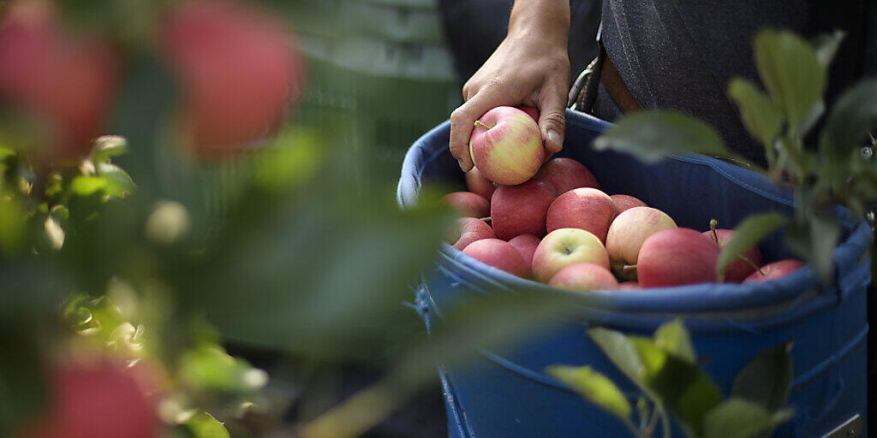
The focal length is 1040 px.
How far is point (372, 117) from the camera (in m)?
0.466
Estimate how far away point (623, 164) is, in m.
1.146
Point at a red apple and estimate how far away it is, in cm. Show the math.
Position in the image: (567, 251)
Endpoints: (533, 261), (601, 244)
Apparent span = sqrt((601 - 533)^2 + (261 - 244)^2) = 70 px
Physical span ≈ 6.9 cm
Distance = focal length * physical span / apparent span = 1040 * 6.9 / 70 = 102.5 cm
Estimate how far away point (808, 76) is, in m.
0.637
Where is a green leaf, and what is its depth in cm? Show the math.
Position in the image: (662, 136)
Endpoints: (600, 136), (720, 138)
Apparent span = sqrt((720 - 600)^2 + (138 - 136)^2) = 120 px
Physical span ≈ 7.7 cm
Distance = focal length * physical span / apparent span = 1040 * 7.7 / 120 = 66.7 cm
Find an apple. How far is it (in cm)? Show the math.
Position in the image: (677, 258)
Endpoints: (636, 263), (718, 252)
Apparent span = sqrt((718 - 636)^2 + (263 - 252)^2) = 83 px
Physical span ≈ 7.2 cm
Distance = focal length * physical span / apparent span = 1040 * 7.2 / 83 = 90.2 cm
